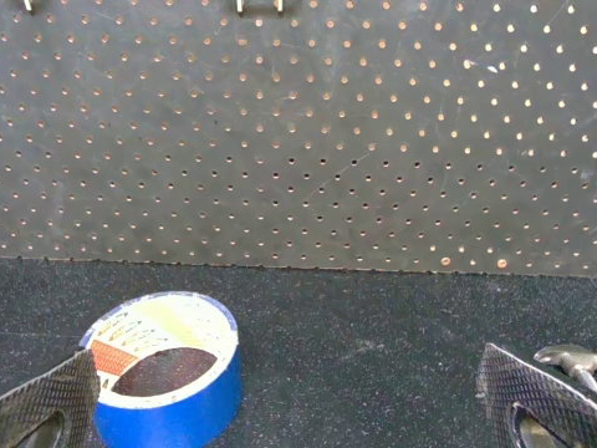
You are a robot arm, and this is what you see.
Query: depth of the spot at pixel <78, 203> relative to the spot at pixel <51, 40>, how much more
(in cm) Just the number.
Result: 5.6
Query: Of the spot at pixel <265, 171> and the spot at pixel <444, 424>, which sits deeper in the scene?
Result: spot at pixel <265, 171>
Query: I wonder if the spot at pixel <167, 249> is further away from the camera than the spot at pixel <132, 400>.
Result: Yes.
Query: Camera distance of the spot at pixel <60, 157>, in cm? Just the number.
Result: 34.0
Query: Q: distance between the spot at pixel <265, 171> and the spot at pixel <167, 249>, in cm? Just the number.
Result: 12.1
